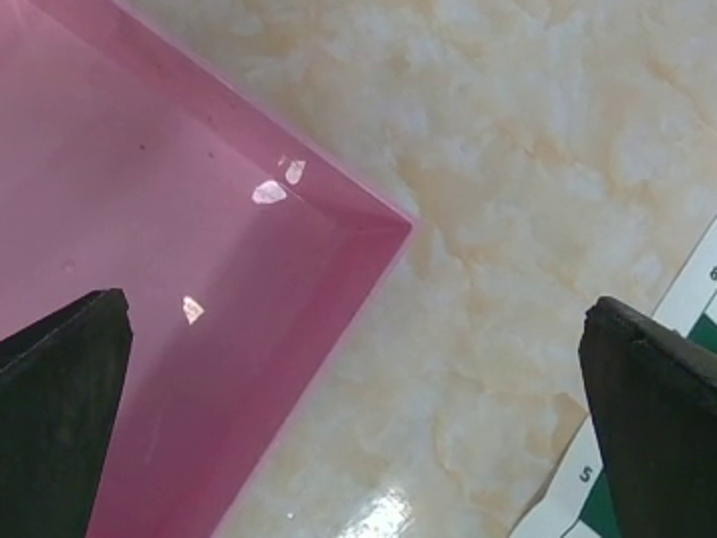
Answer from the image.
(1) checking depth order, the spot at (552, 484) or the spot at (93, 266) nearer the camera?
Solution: the spot at (93, 266)
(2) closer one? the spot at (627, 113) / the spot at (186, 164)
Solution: the spot at (186, 164)
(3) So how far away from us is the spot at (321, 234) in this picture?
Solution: around 30.9 centimetres
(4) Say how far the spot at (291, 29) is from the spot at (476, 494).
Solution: around 20.5 centimetres
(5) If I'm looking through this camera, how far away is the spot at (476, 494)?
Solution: around 33.4 centimetres
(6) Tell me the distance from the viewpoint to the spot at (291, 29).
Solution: around 30.9 centimetres
